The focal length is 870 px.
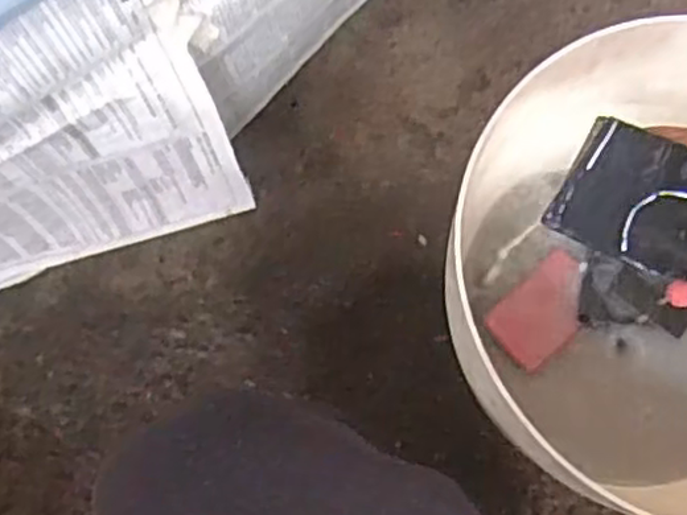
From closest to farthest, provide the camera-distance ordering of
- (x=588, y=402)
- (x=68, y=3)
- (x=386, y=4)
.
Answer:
(x=68, y=3)
(x=588, y=402)
(x=386, y=4)

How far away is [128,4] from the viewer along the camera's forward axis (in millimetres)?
472

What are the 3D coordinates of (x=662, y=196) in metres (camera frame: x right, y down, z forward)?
(0.169, -0.033, 0.453)

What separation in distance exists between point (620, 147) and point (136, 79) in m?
0.286

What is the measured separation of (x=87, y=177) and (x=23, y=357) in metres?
0.286

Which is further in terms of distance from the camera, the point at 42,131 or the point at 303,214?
the point at 303,214

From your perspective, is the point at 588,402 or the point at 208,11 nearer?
the point at 208,11

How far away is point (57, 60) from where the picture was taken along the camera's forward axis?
0.478m

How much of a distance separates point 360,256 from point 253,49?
0.865ft

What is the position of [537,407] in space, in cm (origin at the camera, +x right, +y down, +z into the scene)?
(15.1, 11.7, 67.3)

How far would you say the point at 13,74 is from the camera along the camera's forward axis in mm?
465

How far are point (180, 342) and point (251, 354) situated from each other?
6.9cm

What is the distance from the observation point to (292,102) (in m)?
0.876

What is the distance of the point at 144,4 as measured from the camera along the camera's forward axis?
0.480m

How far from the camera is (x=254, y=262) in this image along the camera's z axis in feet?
2.722

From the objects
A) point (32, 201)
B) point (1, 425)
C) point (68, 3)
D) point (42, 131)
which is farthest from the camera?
point (1, 425)

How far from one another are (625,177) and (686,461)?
0.978 feet

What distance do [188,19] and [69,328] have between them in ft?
1.303

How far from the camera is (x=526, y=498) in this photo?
29.88 inches

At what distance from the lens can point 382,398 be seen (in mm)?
786

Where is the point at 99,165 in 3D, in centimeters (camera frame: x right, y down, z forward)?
(-16.4, -6.2, 59.4)

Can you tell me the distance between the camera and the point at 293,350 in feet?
2.649
